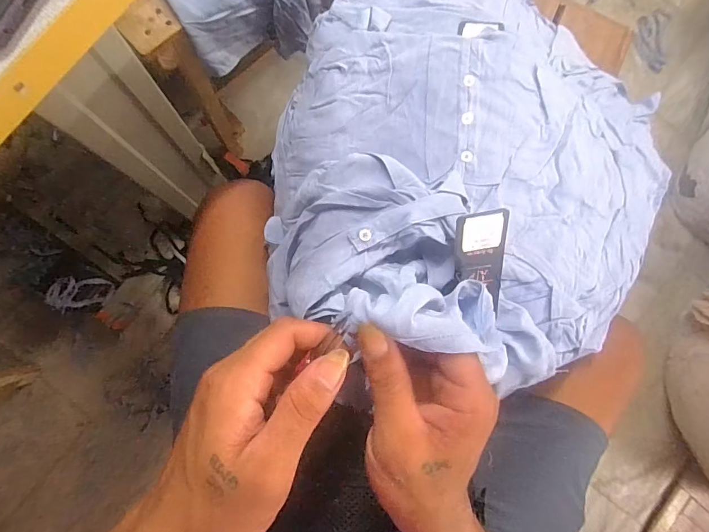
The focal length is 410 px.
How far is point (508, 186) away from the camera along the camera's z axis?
0.401 m

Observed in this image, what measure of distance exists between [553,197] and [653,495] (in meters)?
1.035

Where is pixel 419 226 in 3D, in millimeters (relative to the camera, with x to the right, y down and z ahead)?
(55, -34, 350)

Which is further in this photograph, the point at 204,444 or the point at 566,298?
the point at 566,298

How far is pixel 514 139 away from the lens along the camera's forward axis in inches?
15.90

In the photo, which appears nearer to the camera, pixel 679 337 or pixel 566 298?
pixel 566 298

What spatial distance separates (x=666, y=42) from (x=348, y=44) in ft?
3.871

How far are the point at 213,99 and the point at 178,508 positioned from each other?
2.273ft

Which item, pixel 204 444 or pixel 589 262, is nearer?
pixel 204 444

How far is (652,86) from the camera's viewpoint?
1.115 meters

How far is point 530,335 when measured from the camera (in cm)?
39.6

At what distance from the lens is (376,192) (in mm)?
364

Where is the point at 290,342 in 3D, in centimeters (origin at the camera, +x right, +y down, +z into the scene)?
(-3.6, 4.3, 23.5)

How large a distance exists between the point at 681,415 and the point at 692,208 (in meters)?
0.510

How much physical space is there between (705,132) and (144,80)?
4.140 ft

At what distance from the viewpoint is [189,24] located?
0.555m

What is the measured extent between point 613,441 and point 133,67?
1259mm

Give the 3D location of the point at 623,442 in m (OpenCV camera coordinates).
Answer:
(0.665, 0.437, 1.051)

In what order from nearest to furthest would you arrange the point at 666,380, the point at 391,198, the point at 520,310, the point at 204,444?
the point at 204,444 < the point at 391,198 < the point at 520,310 < the point at 666,380

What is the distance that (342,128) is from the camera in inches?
16.94

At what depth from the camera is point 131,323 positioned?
36.29 inches

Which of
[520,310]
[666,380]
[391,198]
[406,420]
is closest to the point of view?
[406,420]

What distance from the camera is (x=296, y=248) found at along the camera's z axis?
0.402 m
